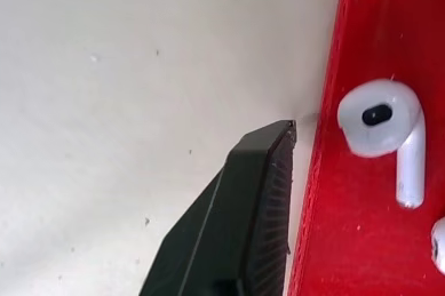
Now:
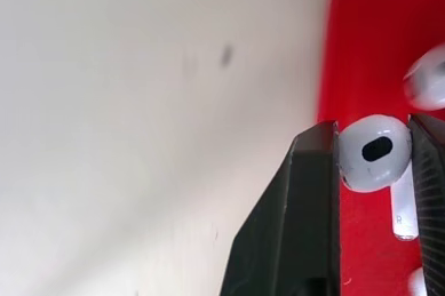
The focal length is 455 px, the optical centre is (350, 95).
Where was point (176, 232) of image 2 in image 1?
[179, 157]
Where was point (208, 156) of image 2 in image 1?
[221, 72]
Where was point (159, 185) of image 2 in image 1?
[161, 102]
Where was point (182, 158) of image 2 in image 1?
[189, 72]
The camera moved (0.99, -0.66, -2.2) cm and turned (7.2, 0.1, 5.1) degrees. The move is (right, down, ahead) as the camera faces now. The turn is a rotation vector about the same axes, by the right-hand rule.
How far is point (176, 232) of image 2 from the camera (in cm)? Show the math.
In image 1: (179, 157)
Lens distortion: small
Corrected for the turn = (179, 157) rotated by (-7.2, -0.1, -5.1) degrees = (182, 232)
Shift in x = 182 − 176 = 6 px, too small to triangulate
Depth ≈ 13.4 cm
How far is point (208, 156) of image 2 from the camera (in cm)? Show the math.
In image 1: (221, 72)
Lens distortion: small
Corrected for the turn = (221, 72) rotated by (-7.2, -0.1, -5.1) degrees = (221, 141)
Shift in y = 141 − 156 = -15 px
Pixels from centre = 141 − 95 = 46 px
Depth = (focal length × move down − pixels from centre × move ahead) / shift = (455 × (-0.66) − 46 × (-2.2)) / (-15) = (-300.3 − (-101.2)) / (-15) = -199.1 / (-15) = 13.3 cm
